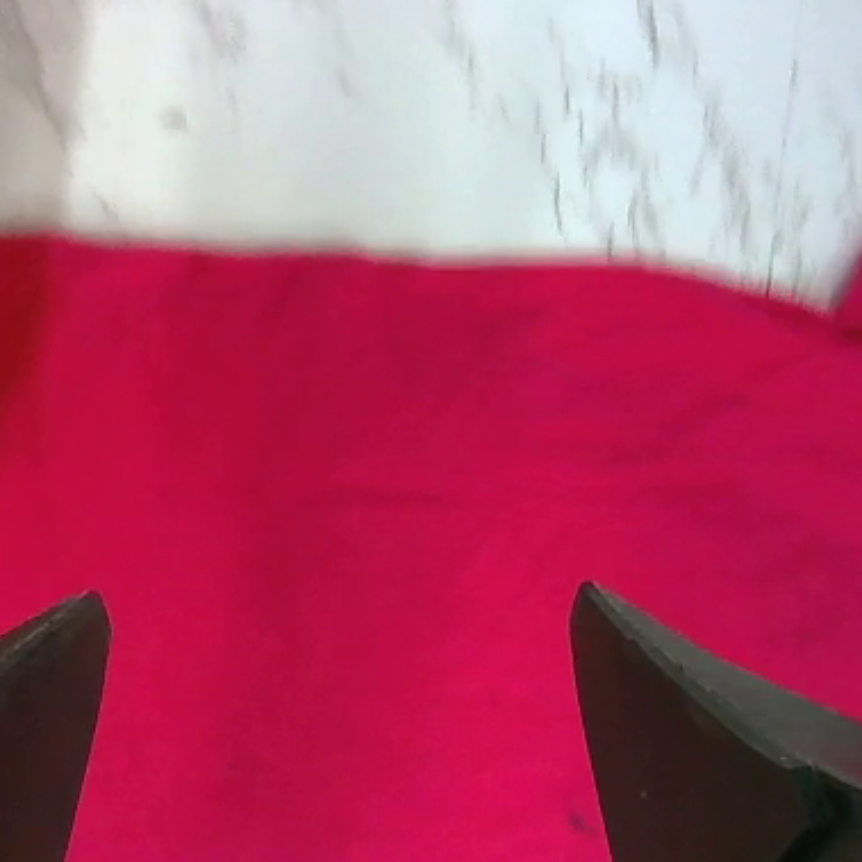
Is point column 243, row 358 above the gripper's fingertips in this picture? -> yes
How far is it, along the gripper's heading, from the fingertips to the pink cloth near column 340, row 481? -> 17.8 cm
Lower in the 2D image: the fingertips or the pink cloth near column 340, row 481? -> the fingertips
